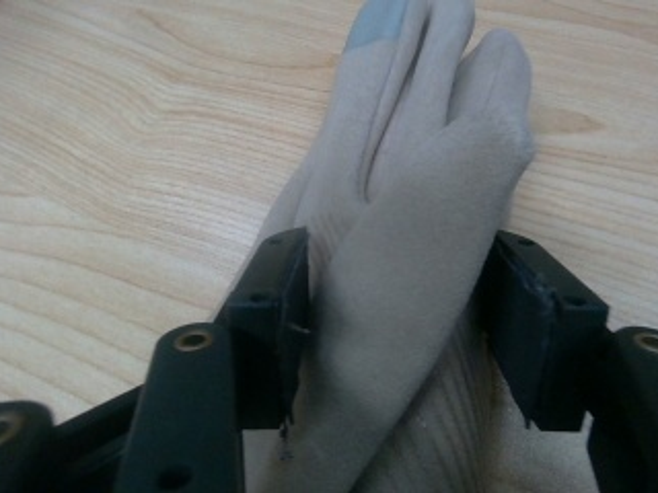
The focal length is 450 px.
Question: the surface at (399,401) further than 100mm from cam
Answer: no

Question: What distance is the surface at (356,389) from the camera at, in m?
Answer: 0.08m

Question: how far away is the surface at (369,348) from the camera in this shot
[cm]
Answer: 8cm

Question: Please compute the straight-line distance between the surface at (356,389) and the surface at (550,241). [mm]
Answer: 73mm

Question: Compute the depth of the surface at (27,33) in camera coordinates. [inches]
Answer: 8in

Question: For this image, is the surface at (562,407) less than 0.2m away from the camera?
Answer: yes

